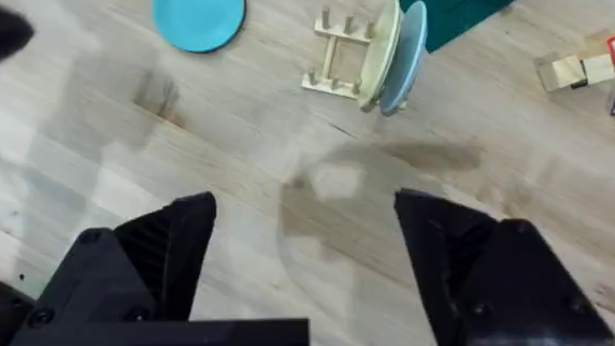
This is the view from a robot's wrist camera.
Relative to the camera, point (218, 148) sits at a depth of 49.0 cm.
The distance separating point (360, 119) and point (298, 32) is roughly 13.2 cm.
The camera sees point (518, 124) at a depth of 47.0 cm.
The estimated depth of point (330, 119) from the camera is 48.1 cm.
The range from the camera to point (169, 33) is 48.4 cm.
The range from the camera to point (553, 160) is 46.8 cm.
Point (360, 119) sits 48.0 cm from the camera.
